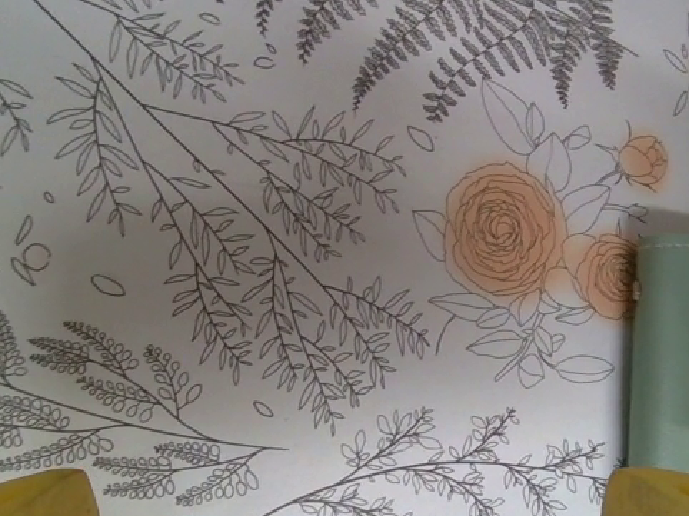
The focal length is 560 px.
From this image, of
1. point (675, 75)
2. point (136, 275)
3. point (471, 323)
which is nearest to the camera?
point (136, 275)

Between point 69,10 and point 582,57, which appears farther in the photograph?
point 582,57

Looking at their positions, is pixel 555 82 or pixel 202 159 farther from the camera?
pixel 555 82

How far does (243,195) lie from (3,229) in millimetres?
54

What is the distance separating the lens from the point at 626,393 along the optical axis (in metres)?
0.17

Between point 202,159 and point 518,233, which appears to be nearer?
point 202,159

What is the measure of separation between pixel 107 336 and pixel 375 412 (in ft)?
0.23

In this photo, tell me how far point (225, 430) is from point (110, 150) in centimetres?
7.3

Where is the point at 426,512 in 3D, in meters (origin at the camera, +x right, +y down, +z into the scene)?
(0.022, 0.069, 0.146)

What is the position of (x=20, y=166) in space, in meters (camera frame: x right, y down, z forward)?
(-0.074, -0.021, 0.129)

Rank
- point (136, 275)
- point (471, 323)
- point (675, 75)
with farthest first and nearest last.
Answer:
1. point (675, 75)
2. point (471, 323)
3. point (136, 275)

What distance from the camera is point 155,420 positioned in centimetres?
13.1

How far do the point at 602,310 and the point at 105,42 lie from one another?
15.6cm

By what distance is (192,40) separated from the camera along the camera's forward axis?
0.14m

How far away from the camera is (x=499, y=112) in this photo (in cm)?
16.5

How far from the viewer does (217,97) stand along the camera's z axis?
0.14 meters

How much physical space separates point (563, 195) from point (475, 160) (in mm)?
31

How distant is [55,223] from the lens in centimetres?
13.0

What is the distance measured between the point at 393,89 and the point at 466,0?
37 millimetres

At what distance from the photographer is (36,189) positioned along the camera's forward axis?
0.426 feet

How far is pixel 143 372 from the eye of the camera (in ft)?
0.43

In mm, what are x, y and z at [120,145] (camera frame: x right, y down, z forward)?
(-53, -27, 136)

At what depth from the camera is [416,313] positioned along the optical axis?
0.496ft
